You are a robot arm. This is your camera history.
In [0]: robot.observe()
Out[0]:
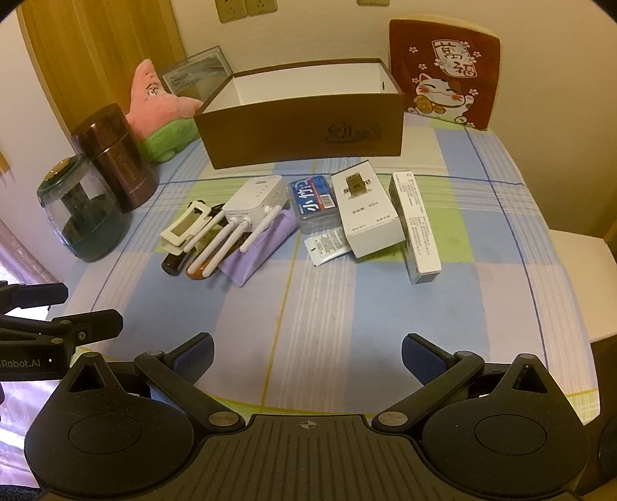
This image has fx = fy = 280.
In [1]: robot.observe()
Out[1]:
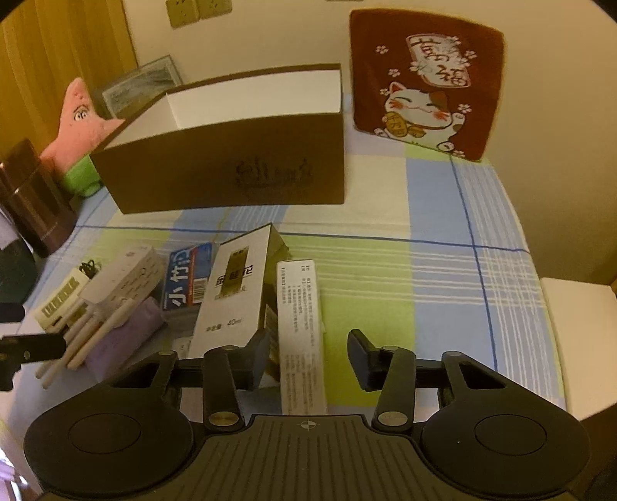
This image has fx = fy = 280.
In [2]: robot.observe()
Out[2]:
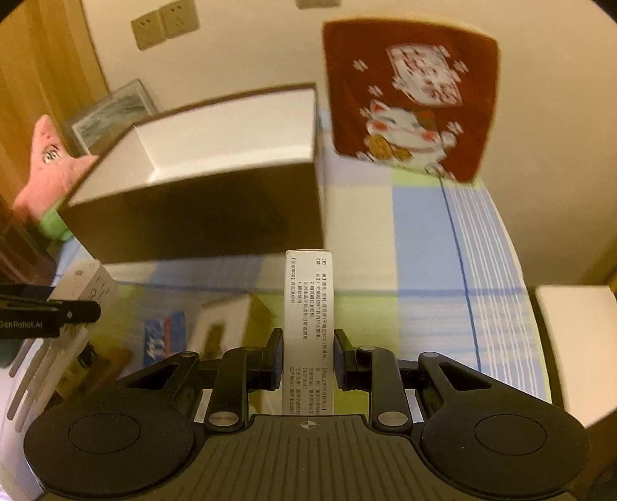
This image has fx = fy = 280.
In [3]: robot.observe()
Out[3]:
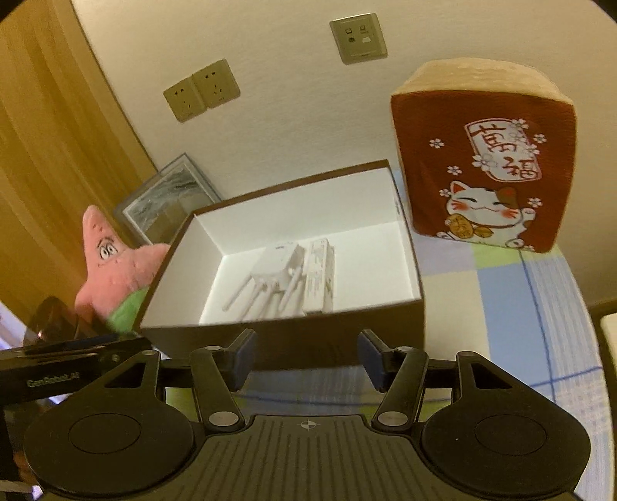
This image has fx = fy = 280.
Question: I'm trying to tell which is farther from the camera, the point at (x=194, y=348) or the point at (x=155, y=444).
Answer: point at (x=194, y=348)

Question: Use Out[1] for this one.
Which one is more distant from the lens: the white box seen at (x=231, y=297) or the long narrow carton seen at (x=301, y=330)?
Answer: white box

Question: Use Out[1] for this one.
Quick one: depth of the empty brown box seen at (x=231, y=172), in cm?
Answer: 31.2

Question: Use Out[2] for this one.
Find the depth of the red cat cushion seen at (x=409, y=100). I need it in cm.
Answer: 31.4

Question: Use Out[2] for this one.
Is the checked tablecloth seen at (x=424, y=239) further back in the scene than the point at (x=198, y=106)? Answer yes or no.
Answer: No

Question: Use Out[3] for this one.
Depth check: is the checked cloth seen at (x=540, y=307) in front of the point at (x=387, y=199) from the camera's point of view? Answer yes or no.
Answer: Yes

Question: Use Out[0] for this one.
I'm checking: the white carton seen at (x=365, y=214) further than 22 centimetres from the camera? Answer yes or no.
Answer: Yes

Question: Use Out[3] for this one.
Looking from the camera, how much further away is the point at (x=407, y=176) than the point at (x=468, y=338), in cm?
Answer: 6.8

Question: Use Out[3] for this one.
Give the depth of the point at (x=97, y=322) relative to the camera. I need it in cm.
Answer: 40.9

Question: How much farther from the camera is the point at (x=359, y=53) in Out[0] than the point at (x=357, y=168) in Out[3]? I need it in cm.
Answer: 23.3

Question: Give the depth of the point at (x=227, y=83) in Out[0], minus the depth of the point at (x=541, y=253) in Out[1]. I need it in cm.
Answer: -30.5

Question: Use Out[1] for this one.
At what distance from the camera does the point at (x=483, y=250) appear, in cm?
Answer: 27.6

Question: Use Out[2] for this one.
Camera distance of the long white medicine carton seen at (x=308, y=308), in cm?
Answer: 13.2

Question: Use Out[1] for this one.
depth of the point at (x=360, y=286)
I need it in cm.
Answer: 26.6

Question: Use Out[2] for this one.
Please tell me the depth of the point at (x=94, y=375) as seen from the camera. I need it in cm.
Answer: 22.7

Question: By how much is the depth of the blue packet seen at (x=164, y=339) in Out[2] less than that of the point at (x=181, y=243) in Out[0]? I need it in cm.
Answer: 11.0

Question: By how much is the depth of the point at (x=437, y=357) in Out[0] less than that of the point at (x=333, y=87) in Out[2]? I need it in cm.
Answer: 24.9

